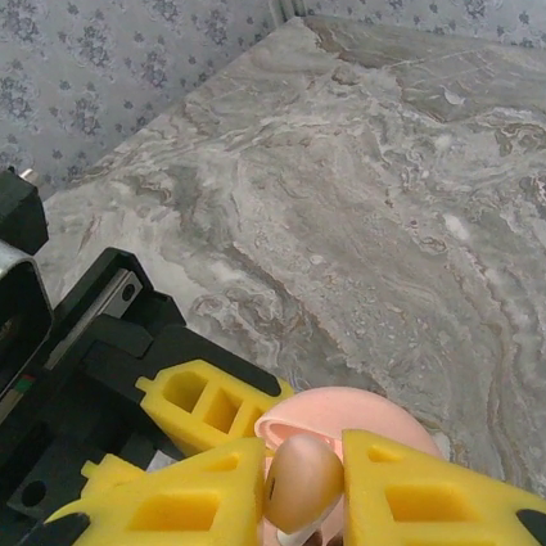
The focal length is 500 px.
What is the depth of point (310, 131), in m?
0.539
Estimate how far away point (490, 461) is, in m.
0.281
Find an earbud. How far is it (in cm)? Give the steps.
Location: (305, 474)
Edge pixels: (272, 525), (328, 446)
Size in the image = √((328 - 272)² + (525 - 446)²) = 97 px
Real size ≈ 1.7 cm
Depth = focal length · real size / size in the image = 500 · 1.7 / 97 = 8.8 cm
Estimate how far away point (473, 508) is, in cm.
6.5
